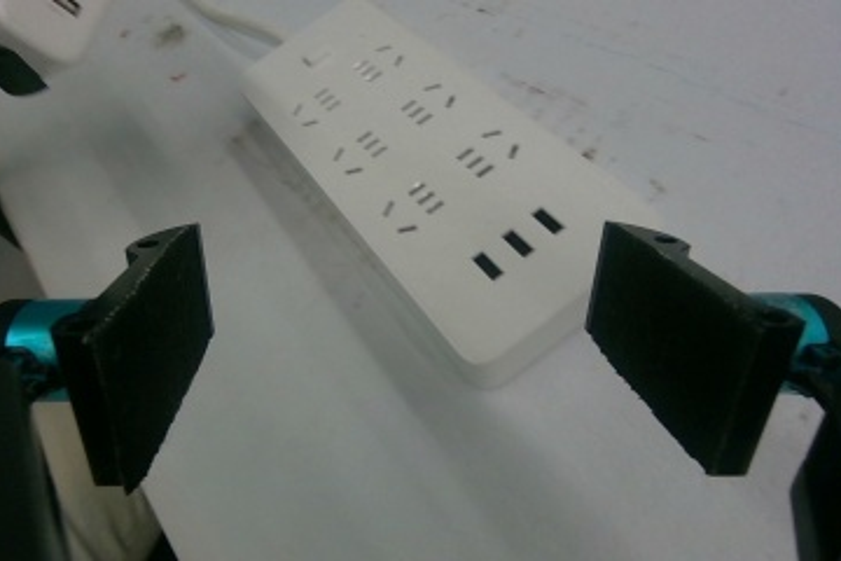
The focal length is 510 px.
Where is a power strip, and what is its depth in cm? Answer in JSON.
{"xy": [438, 176], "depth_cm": 21.1}
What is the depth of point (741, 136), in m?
0.211
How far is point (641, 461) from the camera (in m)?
0.168
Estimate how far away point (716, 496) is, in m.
0.158
